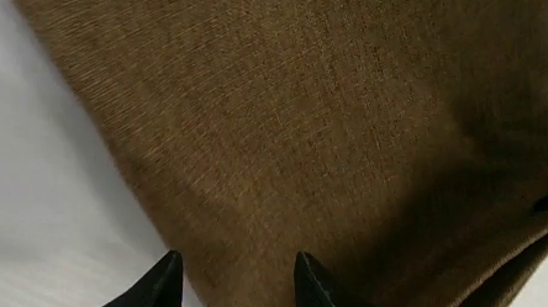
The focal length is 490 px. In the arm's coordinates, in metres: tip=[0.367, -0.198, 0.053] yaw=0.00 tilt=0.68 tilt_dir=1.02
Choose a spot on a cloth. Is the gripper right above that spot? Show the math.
Cloth: pixel (361, 86)
Going straight down, the gripper lands at: (201, 229)
Error right in the picture ≈ 0.067 m
Error up in the picture ≈ 0.050 m
Picture right, in the arm's axes = (cos(yaw), sin(yaw)) = (cos(0.00), sin(0.00)) = (1.000, 0.000)
Picture up, in the arm's axes = (-sin(yaw), cos(yaw)) = (0.000, 1.000)
Move = error right × picture right + error up × picture up = 0.067 × (1.000, 0.000) + 0.050 × (0.000, 1.000) = (0.067, 0.050) m
Goal = tip + move = (0.367, -0.198) + (0.067, 0.050) = (0.434, -0.148) m
Length of the move = √(0.067² + 0.050²) = 0.084 m
Lined up (within 0.02 m)? 0.084 ≥ 0.02, so no
